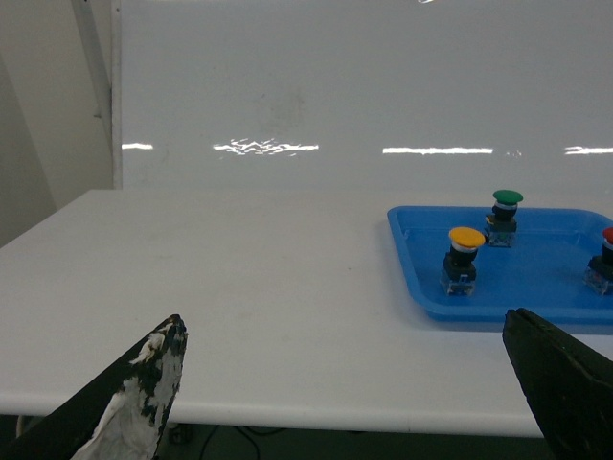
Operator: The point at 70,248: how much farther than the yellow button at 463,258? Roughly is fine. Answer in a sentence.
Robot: The range offset of the point at 70,248 beyond the yellow button at 463,258 is 14 cm.
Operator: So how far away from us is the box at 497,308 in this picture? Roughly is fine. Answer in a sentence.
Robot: The box at 497,308 has a depth from the camera of 40 cm.
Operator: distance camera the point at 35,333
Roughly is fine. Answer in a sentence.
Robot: The camera sees the point at 35,333 at a depth of 42 cm.
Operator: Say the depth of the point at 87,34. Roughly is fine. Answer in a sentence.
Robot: The estimated depth of the point at 87,34 from the camera is 72 cm.
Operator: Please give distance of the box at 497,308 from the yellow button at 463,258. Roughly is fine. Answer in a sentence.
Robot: distance from the box at 497,308 to the yellow button at 463,258 is roughly 7 cm
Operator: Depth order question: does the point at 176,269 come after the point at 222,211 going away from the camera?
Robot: no
